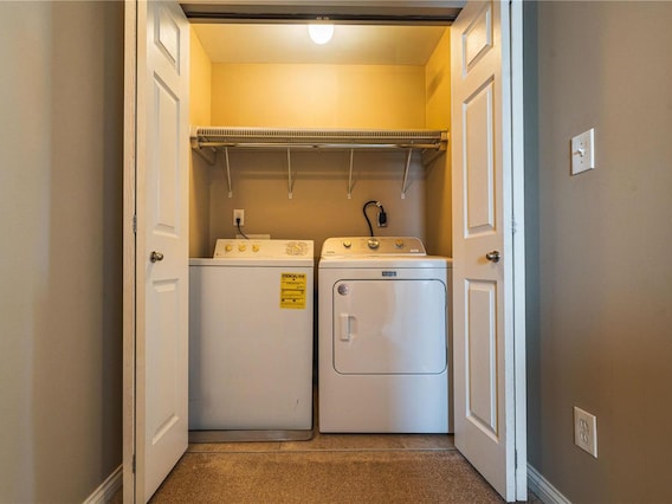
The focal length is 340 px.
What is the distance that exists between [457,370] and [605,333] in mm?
653

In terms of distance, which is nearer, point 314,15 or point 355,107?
point 314,15

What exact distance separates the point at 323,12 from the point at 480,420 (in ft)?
6.03

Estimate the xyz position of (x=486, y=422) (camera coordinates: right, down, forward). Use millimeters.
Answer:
(566, 645, 1301)

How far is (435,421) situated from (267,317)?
3.17 ft

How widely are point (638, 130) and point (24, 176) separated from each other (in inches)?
62.5

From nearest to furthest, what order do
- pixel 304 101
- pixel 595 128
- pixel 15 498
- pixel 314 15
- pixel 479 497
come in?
1. pixel 15 498
2. pixel 595 128
3. pixel 479 497
4. pixel 314 15
5. pixel 304 101

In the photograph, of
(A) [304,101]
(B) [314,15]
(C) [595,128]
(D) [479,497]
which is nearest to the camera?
(C) [595,128]

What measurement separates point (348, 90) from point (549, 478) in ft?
7.81

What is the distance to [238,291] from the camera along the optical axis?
168cm

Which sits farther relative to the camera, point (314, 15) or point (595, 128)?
point (314, 15)

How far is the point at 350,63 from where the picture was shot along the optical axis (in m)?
2.41

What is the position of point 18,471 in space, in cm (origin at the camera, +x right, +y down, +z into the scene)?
(-80, 55, 83)

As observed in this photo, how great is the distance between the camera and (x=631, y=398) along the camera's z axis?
0.92 meters

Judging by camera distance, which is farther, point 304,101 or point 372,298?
point 304,101

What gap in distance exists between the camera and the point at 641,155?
34.8 inches

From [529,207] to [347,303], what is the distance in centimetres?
88

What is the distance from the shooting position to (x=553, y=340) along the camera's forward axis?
1174 mm

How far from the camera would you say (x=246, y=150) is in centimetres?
232

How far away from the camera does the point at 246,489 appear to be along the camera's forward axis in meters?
1.29

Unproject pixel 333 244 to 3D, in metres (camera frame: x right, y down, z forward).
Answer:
(-0.02, -0.05, 2.12)

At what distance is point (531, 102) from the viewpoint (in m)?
1.27

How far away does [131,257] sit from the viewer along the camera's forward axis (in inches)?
43.6
